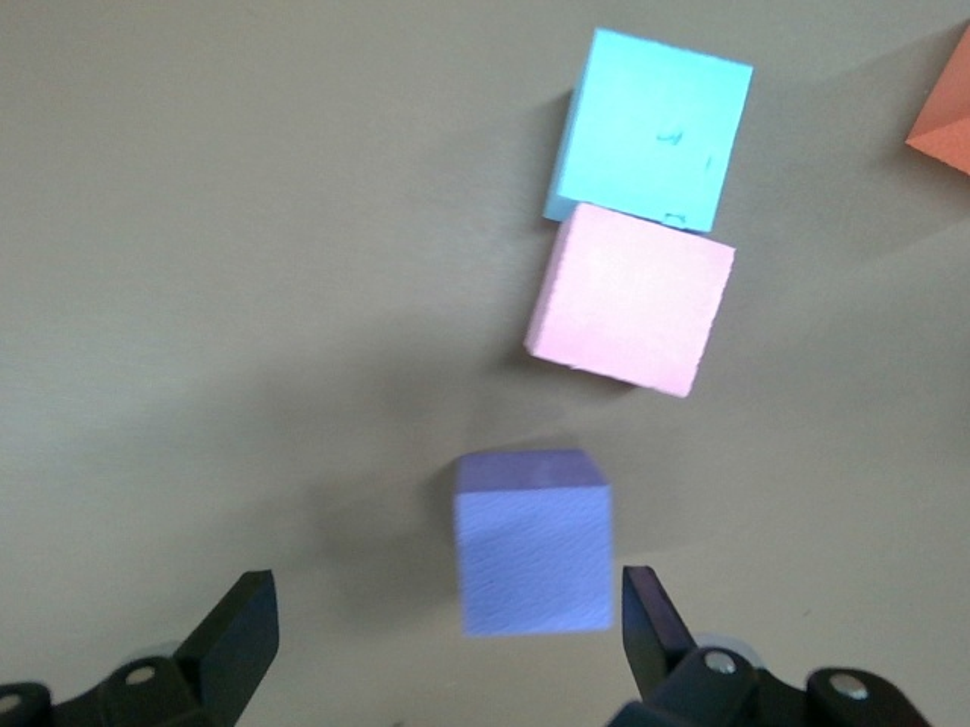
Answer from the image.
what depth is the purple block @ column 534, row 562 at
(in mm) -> 231 mm.
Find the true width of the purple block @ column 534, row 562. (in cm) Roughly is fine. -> 6 cm.
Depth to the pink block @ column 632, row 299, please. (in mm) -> 223 mm.
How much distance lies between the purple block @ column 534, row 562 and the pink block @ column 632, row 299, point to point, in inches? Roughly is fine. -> 4 in.
